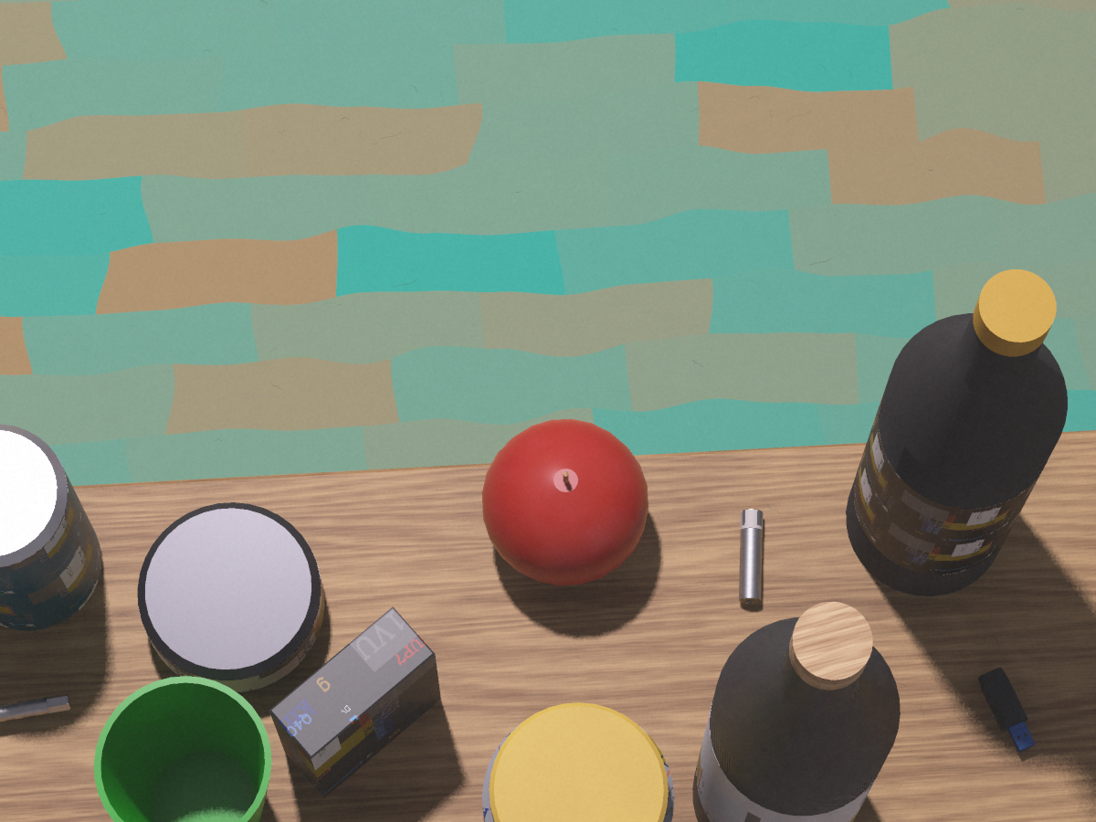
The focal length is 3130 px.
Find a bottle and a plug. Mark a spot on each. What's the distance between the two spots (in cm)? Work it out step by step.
Bottle: pixel (797, 722), depth ≈ 122.9 cm
Plug: pixel (1006, 708), depth ≈ 145.8 cm
Offset in the image plane ≈ 11.7 cm
Depth offset = 145.8 - 122.9 = 22.9 cm
Straight-line distance = √(offset in the image plane² + depth offset²) = √(11.7² + 22.9²) = 25.7 cm
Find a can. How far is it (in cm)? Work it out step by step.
Location: (231, 595)
Opposite edges: (140, 569), (322, 620)
Apparent span = √((322 - 140)² + (620 - 569)²) = 189 px
Real span ≈ 8.7 cm
Depth = focal length × real span / apparent span = 3130 × 8.7 / 189 = 144.1 cm
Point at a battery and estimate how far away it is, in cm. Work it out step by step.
Location: (751, 556)
Opposite edges: (749, 604), (751, 509)
Apparent span = √((751 - 749)² + (604 - 509)²) = 95 px
Real span ≈ 4.6 cm
Depth = focal length × real span / apparent span = 3130 × 4.6 / 95 = 151.6 cm
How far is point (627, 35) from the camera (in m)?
2.34
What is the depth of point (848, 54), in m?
2.34
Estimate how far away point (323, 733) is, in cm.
136.9
